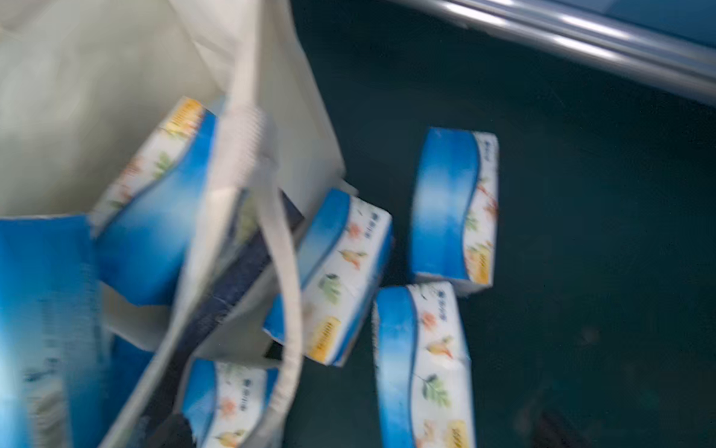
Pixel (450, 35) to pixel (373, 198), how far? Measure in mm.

239

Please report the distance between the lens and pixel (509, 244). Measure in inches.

17.7

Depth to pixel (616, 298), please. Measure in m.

0.428

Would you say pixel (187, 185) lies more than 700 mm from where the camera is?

Nope.

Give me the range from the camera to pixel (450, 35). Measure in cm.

54.1

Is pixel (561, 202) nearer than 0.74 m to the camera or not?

Yep.

